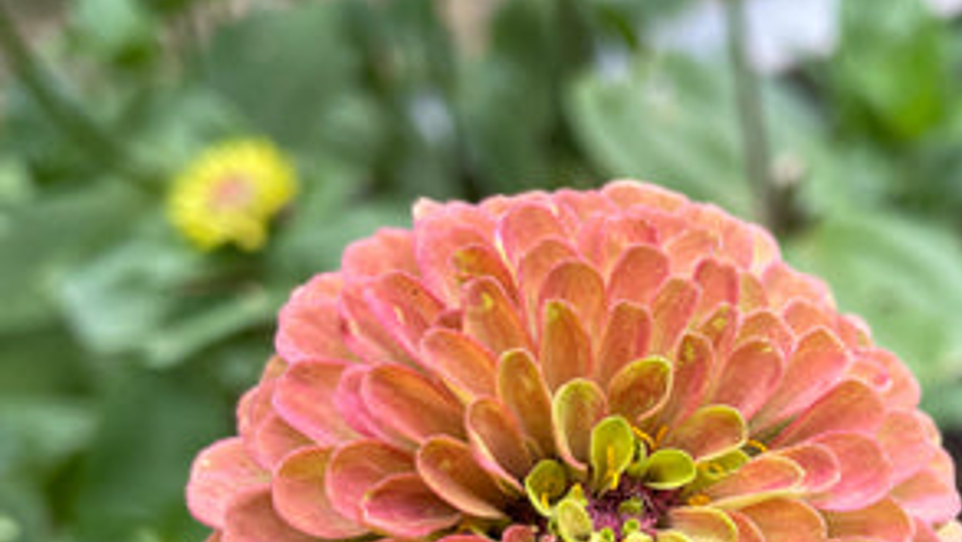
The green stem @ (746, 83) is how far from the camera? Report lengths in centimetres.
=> approx. 40.3 cm
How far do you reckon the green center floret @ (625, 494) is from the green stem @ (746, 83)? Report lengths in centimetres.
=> approx. 21.4 cm
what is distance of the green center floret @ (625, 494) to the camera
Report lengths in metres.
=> approx. 0.208 m
